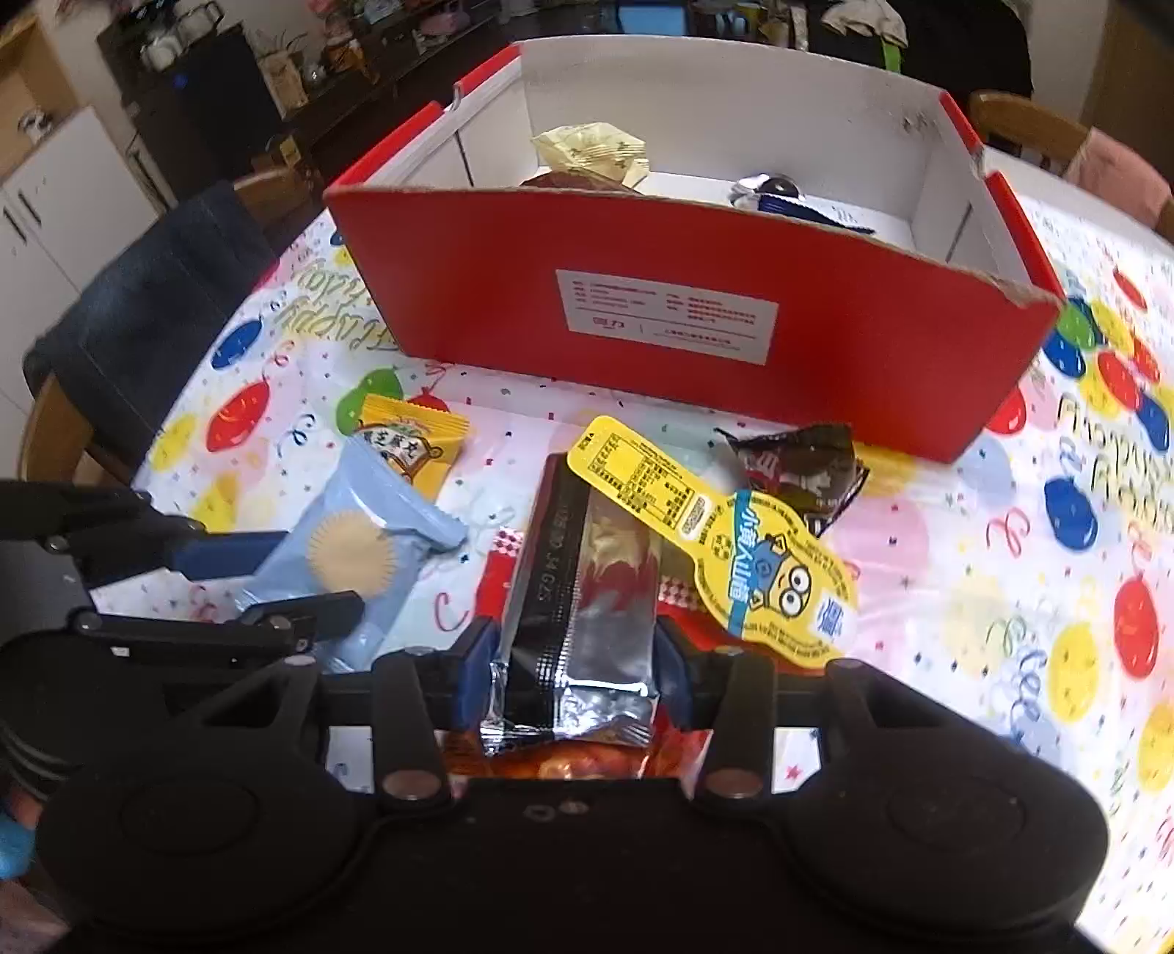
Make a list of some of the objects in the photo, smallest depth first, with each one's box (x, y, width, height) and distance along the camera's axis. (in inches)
red snack packet: [442, 732, 204, 48], 5.0 in
red cardboard box: [326, 36, 737, 425], 5.4 in
yellow minion snack package: [568, 417, 288, 252], 6.8 in
dark brown candy wrapper: [718, 423, 151, 114], 6.9 in
light blue snack packet: [237, 437, 230, 235], 7.8 in
yellow minion snack package: [357, 394, 113, 108], 9.0 in
dark brown candy wrapper: [520, 170, 119, 24], 10.2 in
pale yellow snack packet: [532, 123, 117, 65], 10.7 in
dark blue jacket: [23, 183, 251, 286], 14.6 in

